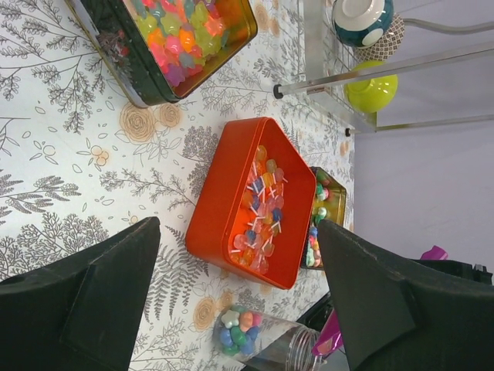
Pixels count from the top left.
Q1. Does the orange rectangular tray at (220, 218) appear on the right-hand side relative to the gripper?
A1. Nope

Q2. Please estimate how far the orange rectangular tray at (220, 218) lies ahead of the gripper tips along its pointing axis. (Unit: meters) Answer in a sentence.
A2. The forward offset of the orange rectangular tray at (220, 218) from the gripper's fingertips along the gripper's axis is 0.101 m.

